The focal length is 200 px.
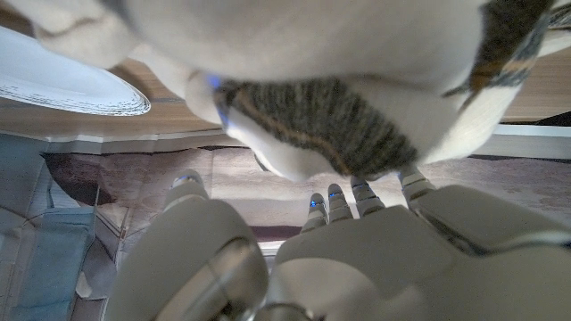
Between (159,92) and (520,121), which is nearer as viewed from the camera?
(159,92)

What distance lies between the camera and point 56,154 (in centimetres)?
65.6

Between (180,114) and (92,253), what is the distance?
487 millimetres

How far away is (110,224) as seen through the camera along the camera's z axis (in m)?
0.53

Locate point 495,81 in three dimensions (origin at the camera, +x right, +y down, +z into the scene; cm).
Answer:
(9.5, -3.7, 9.0)

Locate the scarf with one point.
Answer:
[339, 99]

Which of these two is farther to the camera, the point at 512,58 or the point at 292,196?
the point at 292,196

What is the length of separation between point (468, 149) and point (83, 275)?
0.85 metres

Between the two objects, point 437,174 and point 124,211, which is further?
point 124,211

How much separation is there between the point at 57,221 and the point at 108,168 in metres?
0.26

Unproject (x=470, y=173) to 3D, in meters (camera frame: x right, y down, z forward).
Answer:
(0.362, 0.005, 0.388)

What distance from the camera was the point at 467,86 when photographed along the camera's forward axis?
94 millimetres

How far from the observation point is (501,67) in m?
0.09

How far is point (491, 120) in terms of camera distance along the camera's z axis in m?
0.11

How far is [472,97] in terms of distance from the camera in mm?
97

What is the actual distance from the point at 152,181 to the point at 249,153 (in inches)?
11.06

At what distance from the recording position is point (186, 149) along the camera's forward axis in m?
0.50

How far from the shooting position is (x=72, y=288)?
0.58m
